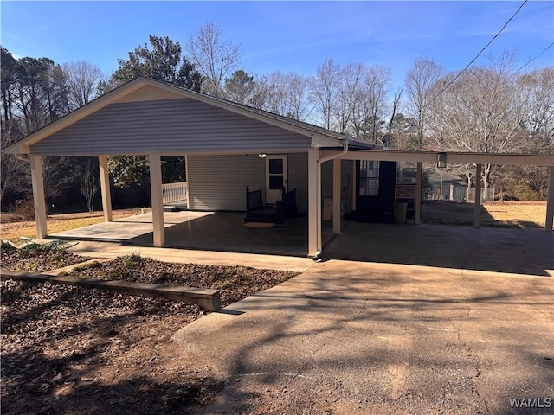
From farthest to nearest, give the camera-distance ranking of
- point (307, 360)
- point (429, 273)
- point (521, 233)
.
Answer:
point (521, 233) > point (429, 273) > point (307, 360)

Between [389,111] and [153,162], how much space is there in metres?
31.6

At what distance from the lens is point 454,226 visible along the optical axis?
40.8ft

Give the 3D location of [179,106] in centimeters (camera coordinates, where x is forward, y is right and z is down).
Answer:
(909, -237, -246)

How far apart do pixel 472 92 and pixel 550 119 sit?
19.9ft

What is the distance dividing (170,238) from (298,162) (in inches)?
226

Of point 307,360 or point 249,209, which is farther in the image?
point 249,209

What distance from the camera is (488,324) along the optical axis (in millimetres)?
4523

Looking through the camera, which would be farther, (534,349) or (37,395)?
(534,349)

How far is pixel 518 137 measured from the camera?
25188 mm

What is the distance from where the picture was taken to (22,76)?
30.3 m

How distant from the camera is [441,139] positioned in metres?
29.3

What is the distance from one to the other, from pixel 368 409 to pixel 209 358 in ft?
5.14

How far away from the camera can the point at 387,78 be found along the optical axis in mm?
36438

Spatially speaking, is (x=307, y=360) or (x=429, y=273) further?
(x=429, y=273)

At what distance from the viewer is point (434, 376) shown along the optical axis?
320 centimetres

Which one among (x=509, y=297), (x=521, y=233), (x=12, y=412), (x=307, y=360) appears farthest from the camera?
(x=521, y=233)

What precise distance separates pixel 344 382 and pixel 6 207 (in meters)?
23.5

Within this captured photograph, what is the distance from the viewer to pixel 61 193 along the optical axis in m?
22.9

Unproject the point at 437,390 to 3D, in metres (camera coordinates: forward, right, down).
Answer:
(2.97, 1.28, 1.46)

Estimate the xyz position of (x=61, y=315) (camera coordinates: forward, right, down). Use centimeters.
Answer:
(469, -271, 135)

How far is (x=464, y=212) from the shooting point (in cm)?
1577

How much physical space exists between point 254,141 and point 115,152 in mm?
3997
